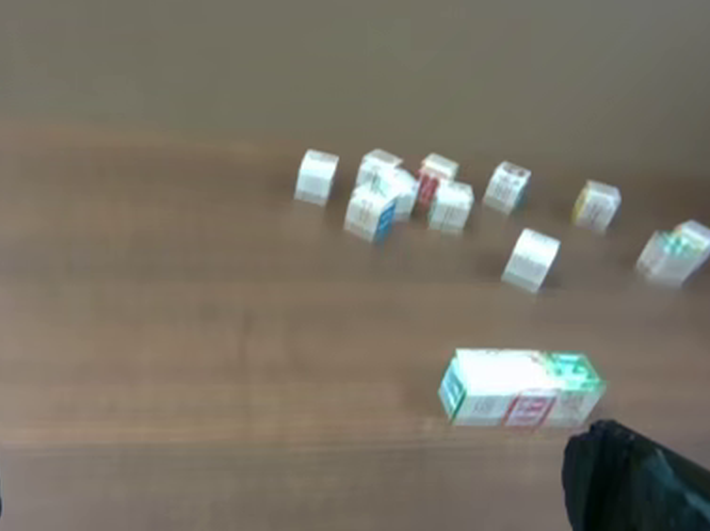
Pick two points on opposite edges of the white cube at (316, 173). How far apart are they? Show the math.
Physical span ≈ 4.4 cm
Edges: (310, 200), (322, 152)
Span in pixels = √((322 - 310)² + (200 - 152)²) = 49 px
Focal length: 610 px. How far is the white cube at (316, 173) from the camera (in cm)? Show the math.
Distance = focal length × physical span / span in pixels = 610 × 4.4 / 49 = 54.8 cm
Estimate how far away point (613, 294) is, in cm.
50.4
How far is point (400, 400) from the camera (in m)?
0.370
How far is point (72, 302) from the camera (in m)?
0.398
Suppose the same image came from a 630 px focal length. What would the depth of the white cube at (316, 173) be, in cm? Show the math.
Distance = focal length × physical span / span in pixels = 630 × 4.4 / 49 = 56.6 cm
